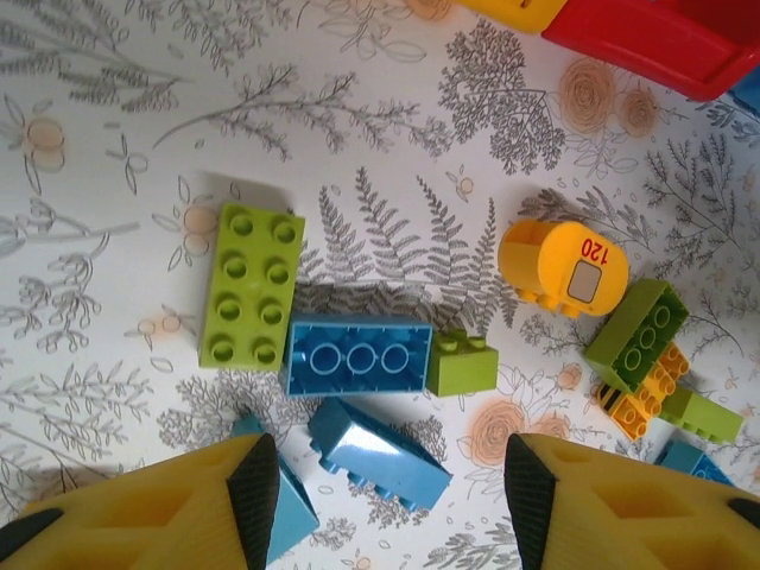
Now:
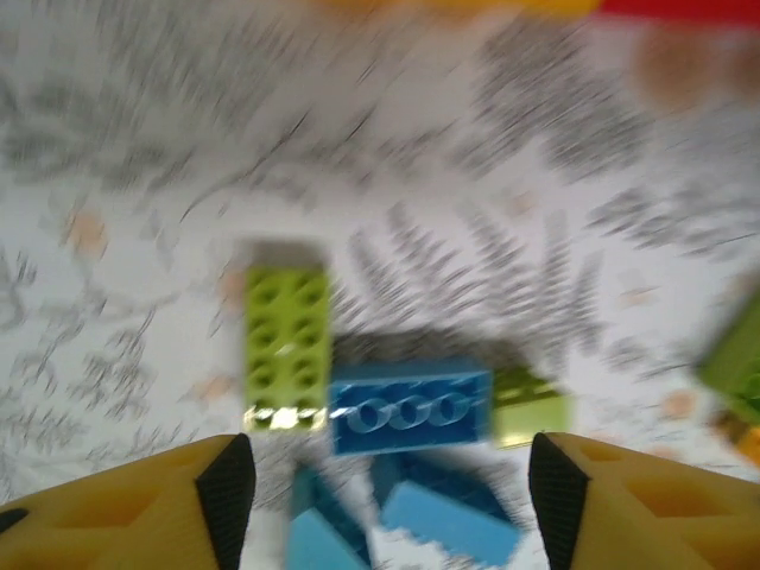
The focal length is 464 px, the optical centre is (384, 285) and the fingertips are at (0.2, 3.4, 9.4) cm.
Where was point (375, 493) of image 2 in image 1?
[318, 436]
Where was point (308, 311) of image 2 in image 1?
[280, 250]
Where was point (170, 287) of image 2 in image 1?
[130, 214]
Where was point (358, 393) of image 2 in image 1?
[316, 336]
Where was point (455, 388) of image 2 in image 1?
[403, 340]
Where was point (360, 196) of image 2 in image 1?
[331, 154]
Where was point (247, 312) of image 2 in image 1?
[212, 249]
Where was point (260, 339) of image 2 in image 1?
[229, 272]
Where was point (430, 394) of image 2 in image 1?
[382, 342]
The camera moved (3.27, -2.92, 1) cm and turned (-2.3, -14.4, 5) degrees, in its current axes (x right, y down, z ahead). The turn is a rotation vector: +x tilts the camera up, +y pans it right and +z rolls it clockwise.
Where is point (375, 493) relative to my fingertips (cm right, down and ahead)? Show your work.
Same point in image 1: (318, 436)
Lens distortion: small
With the camera's turn undone = (318, 436) rotated by (2.3, 14.4, -5) degrees = (448, 416)
Disparity in y = 416 - 493 = -77 px
Pixels from centre = 416 - 285 = 131 px
Depth = (focal length * move down - pixels from centre * move ahead) / disparity = (464 * (-2.92) - 131 * 1) / (-77) = (-1354.88 - 131) / (-77) = -1485.88 / (-77) = 19.3 cm
Right of the camera = (x - centre x) * depth / focal length = (375 - 384) * 19.3 / 464 = -0.4 cm
Down from the camera = (y - centre y) * depth / focal length = (493 - 285) * 19.3 / 464 = 8.7 cm
Offset = (right, down, depth) - fingertips = (-0.4, 8.7, 19.3) - (0.2, 3.4, 9.4) = (-0.6, 5.3, 9.9) cm
Would the fingertips close on that exact spot? no
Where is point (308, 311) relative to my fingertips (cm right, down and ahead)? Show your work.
Same point in image 1: (280, 250)
Lens distortion: small
With the camera's turn undone = (280, 250) rotated by (2.3, 14.4, -5) degrees = (395, 236)
Disparity in x = 395 - 308 = 87 px
Pixels from centre = 395 - 384 = 11 px
Depth = (focal length * move right - pixels from centre * move ahead) / disparity = (464 * 3.27 - 11 * 1) / 87 = (1517.28 - 11) / 87 = 1506.28 / 87 = 17.3 cm
Right of the camera = (x - centre x) * depth / focal length = (308 - 384) * 17.3 / 464 = -2.8 cm
Down from the camera = (y - centre y) * depth / focal length = (311 - 285) * 17.3 / 464 = 1.0 cm
Offset = (right, down, depth) - fingertips = (-2.8, 1.0, 17.3) - (0.2, 3.4, 9.4) = (-3.0, -2.4, 7.9) cm
Would the fingertips close on that exact spot? no
